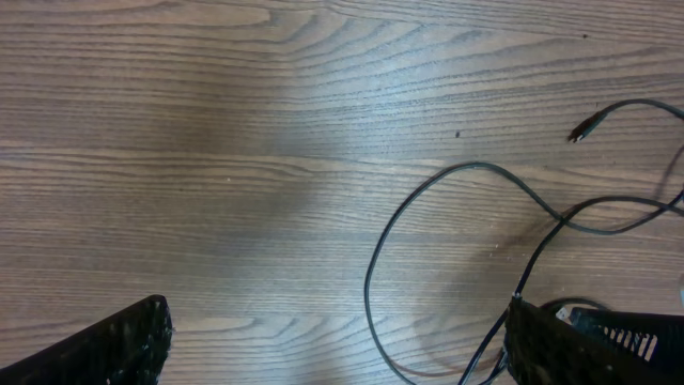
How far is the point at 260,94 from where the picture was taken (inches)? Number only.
11.9
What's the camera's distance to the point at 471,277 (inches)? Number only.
14.3
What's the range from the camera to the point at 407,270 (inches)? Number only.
13.9
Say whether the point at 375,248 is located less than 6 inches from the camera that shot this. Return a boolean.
False
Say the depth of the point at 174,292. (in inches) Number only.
13.1
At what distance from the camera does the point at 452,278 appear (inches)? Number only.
14.2
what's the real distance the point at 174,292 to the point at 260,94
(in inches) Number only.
8.1
